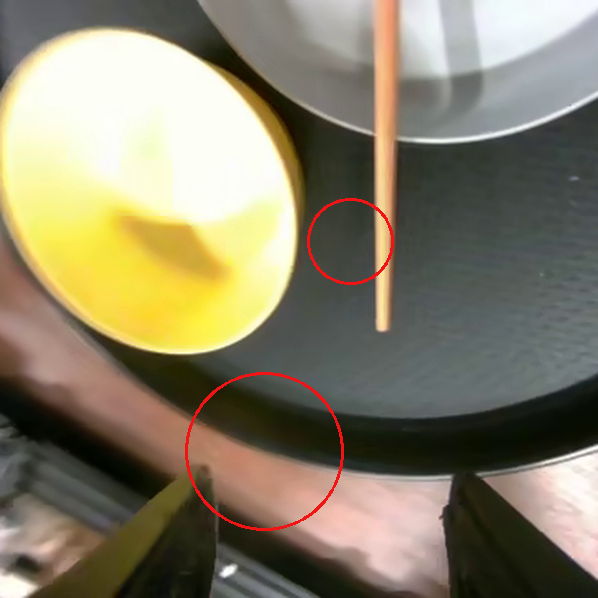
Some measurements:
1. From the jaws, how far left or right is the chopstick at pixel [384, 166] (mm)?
20 right
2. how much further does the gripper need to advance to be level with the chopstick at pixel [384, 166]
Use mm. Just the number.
126
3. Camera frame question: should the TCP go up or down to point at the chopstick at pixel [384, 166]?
up
